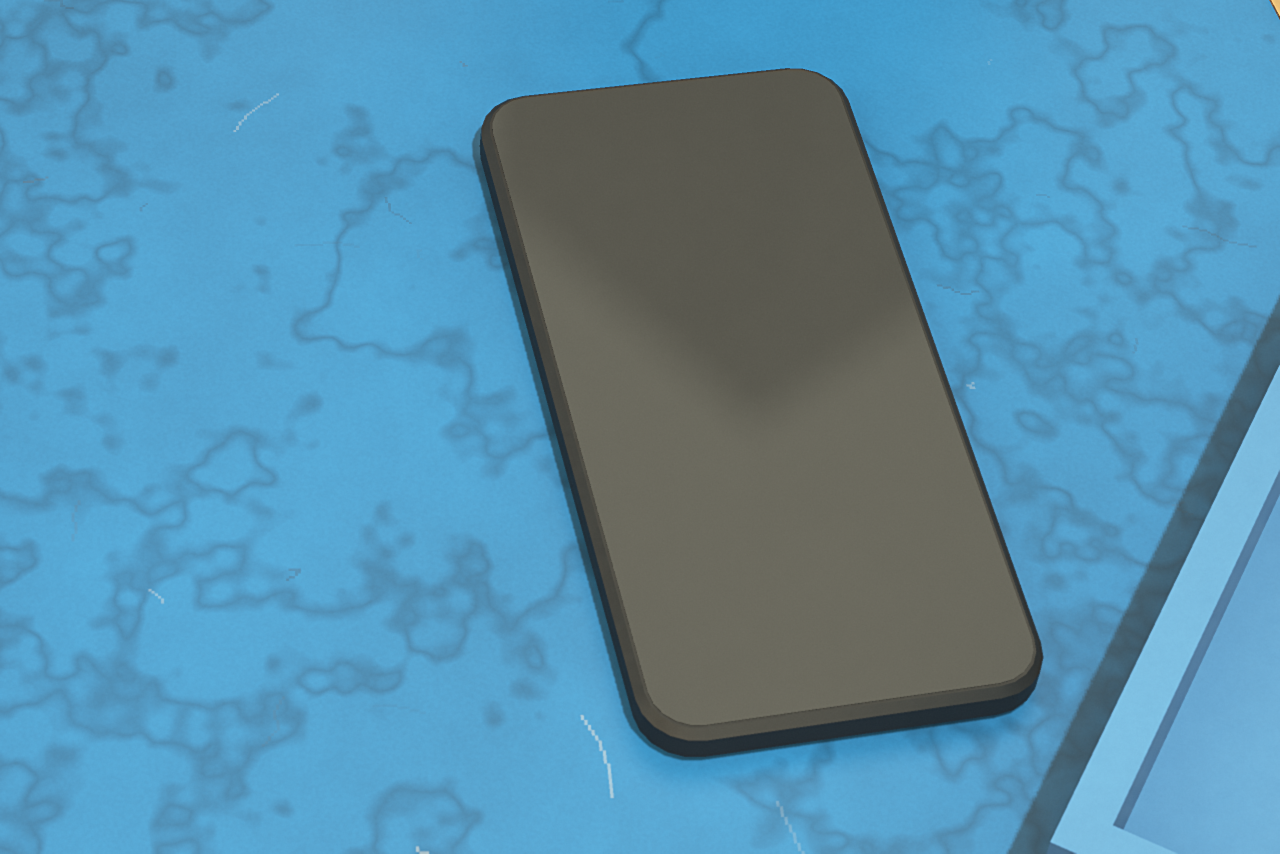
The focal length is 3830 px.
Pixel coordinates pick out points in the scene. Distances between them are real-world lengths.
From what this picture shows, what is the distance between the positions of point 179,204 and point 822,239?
12.0 cm

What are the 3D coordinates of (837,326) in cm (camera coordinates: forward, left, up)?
(69.7, -3.6, 1.8)

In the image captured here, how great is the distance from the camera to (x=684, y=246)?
2.317 ft

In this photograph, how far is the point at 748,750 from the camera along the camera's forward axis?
25.43 inches

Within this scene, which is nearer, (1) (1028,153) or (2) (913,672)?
(2) (913,672)

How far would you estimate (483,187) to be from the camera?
28.41 inches

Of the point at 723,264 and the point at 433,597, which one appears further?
the point at 723,264

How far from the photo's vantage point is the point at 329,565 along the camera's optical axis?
0.664m

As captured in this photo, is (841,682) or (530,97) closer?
(841,682)

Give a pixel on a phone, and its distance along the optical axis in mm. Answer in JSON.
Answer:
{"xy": [753, 415], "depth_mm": 683}

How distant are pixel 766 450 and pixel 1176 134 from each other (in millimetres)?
124

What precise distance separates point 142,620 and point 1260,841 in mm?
193

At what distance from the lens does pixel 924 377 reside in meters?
0.692

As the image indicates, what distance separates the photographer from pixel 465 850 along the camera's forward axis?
2.068 feet

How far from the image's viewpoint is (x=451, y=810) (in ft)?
2.083

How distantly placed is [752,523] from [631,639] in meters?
0.033

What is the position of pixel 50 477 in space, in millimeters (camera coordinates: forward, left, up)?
(670, 103, -9)

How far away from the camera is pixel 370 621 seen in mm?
657
